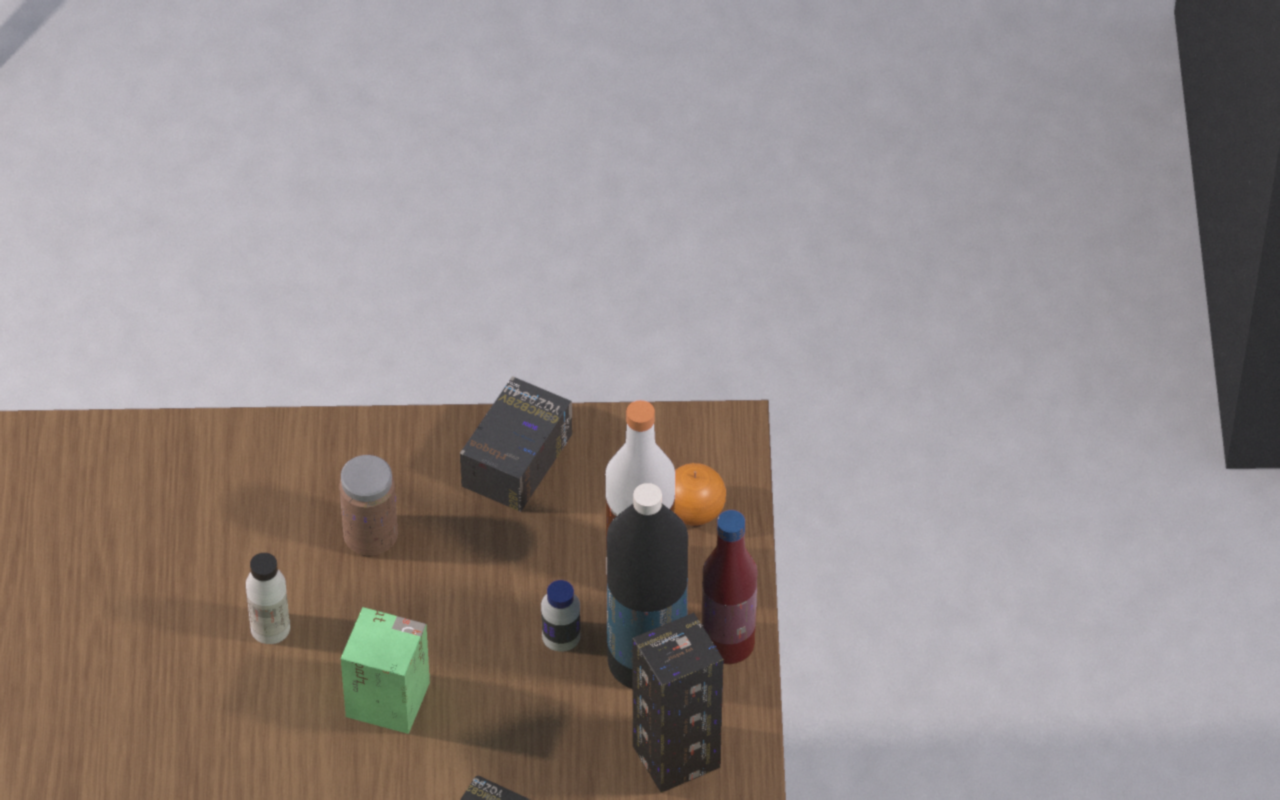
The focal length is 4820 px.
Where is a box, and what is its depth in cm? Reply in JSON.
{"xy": [677, 702], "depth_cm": 512.6}
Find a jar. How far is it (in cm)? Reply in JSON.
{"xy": [368, 505], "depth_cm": 536.4}
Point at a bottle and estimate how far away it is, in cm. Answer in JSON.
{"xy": [267, 600], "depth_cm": 530.5}
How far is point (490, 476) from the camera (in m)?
5.46
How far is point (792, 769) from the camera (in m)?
6.22
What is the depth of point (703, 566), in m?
5.27
